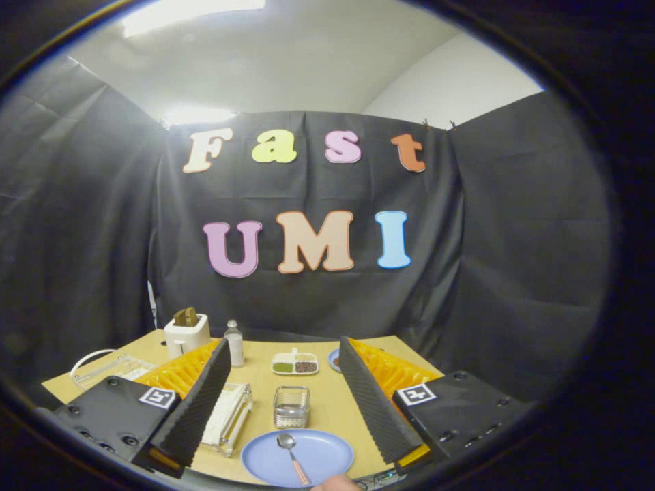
Prompt: Give me the range from the camera to the small bottle. Round it.
Response: 0.57 m

Prompt: distance camera point (159,128)
Round it.
Response: 0.91 m

Prompt: What distance separates point (397,128) from the camera? Round it.
Response: 1.16 m

Prompt: Find the wooden table and give the pixel.
Response: (325,402)

Prompt: What is the distance between the camera and the white toaster? Round it.
Response: 0.50 m

